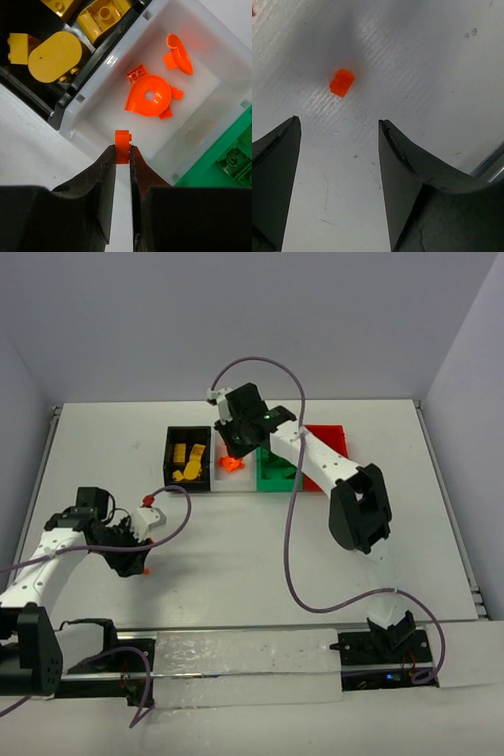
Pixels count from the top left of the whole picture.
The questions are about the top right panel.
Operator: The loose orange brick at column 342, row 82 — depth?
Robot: It's roughly 0.185 metres from the lens.
